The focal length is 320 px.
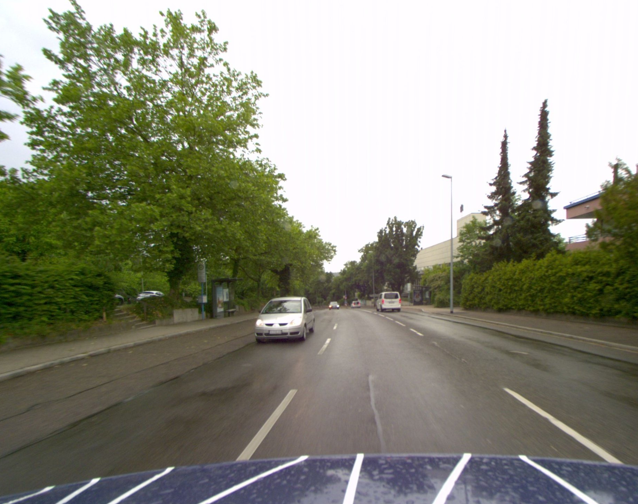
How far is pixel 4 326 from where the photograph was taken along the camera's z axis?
31.9ft

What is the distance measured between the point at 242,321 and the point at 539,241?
20817 millimetres

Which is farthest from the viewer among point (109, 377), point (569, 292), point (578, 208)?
point (578, 208)

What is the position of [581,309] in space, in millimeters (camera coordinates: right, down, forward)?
(11307, 2394, 11984)

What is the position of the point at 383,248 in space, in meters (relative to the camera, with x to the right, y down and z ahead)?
(11.57, -0.43, 54.61)

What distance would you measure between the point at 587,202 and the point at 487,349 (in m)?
20.8

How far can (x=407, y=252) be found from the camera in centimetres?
5332

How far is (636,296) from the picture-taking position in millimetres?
9451

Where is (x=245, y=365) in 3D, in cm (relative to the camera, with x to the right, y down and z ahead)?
(-177, 280, 781)

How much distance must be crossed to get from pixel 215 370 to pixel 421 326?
10.2 metres

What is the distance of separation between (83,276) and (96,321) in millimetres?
1839

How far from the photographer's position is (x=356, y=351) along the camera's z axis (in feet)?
28.9

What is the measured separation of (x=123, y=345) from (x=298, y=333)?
18.8 ft

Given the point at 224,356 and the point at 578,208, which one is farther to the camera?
the point at 578,208

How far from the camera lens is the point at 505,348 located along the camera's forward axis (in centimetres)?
825

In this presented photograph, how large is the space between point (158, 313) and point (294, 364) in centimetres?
1153

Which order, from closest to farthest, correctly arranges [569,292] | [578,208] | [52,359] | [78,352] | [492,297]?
[52,359] < [78,352] < [569,292] < [492,297] < [578,208]

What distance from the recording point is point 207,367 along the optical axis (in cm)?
797

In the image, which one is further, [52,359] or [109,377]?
[52,359]

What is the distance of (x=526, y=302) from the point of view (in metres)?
16.1

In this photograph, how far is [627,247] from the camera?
28.0 feet

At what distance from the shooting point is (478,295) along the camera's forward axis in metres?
22.4

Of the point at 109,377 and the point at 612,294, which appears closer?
the point at 109,377
